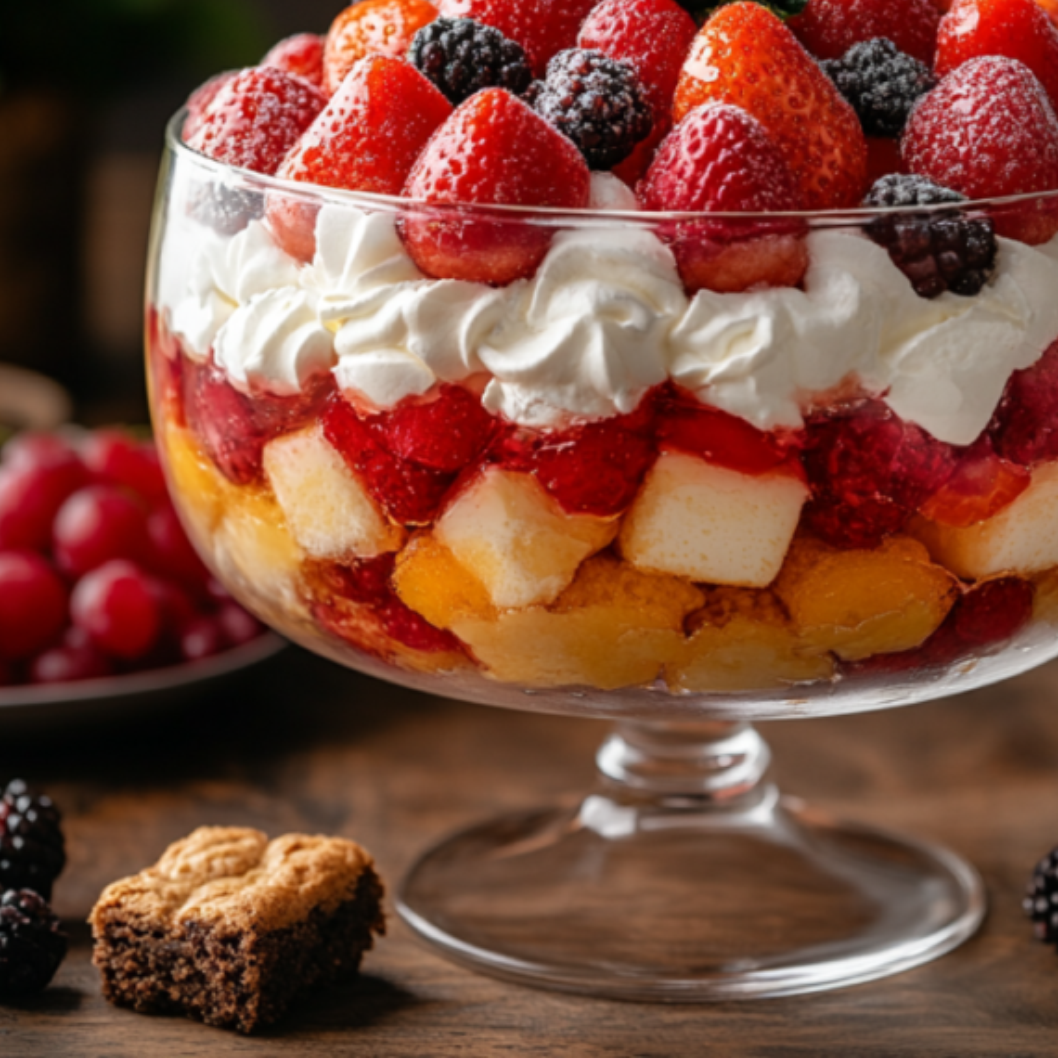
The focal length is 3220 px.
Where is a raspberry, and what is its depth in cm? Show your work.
Position in the image: (867, 474)
Edges: (804, 520), (925, 433)
Span in pixels = √((925 − 804)² + (520 − 433)²) = 149 px
True span ≈ 2.6 cm
Depth = focal length × true span ÷ span in pixels = 3220 × 2.6 ÷ 149 = 56.2 cm
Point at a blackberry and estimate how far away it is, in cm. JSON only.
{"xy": [0, 838], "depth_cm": 62.9}
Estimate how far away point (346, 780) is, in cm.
71.2
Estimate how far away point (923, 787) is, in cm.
71.4
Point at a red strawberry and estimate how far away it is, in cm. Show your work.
Position in the image: (778, 101)
Edges: (706, 23), (864, 190)
Span in pixels = √((864 − 706)² + (190 − 23)²) = 230 px
True span ≈ 4.0 cm
Depth = focal length × true span ÷ span in pixels = 3220 × 4.0 ÷ 230 = 56.0 cm
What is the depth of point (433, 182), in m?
0.553
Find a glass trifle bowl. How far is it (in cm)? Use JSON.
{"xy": [680, 522], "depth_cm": 54.8}
